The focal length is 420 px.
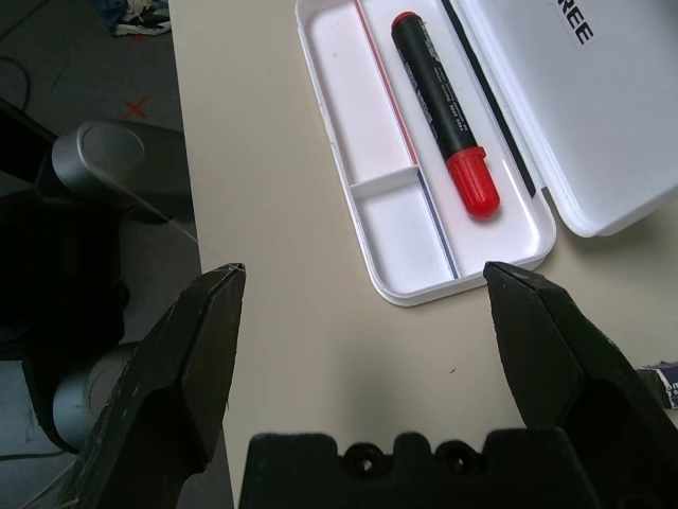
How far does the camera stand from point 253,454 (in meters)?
0.060

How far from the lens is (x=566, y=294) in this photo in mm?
95

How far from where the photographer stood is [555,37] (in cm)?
17.6

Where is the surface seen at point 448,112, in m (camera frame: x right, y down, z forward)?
(0.058, -0.070, 0.209)

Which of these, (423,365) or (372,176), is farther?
(372,176)

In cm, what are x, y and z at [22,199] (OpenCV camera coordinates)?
(-26.7, -4.6, 35.7)

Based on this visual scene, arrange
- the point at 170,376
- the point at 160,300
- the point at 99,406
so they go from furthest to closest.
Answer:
1. the point at 160,300
2. the point at 99,406
3. the point at 170,376

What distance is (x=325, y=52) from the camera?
25.0cm

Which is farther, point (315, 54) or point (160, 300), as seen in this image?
point (160, 300)

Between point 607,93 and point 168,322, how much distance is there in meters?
0.167

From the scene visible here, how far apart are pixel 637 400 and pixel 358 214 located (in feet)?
0.506

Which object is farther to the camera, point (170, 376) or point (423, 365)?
point (423, 365)

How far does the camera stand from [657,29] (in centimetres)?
12.9

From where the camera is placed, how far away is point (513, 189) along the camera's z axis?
20.3 centimetres

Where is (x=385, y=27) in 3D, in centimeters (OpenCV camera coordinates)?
(3.1, -13.4, 24.7)

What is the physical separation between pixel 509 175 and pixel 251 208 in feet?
0.441

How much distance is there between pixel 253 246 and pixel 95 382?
21.1 cm

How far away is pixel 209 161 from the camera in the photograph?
24.3 centimetres

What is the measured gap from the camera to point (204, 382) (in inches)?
3.56

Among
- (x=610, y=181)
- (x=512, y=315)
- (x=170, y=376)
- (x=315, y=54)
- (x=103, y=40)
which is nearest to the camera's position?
(x=170, y=376)

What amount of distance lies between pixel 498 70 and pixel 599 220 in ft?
0.313

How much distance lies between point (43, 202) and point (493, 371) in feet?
1.247

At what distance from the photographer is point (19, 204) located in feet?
1.158
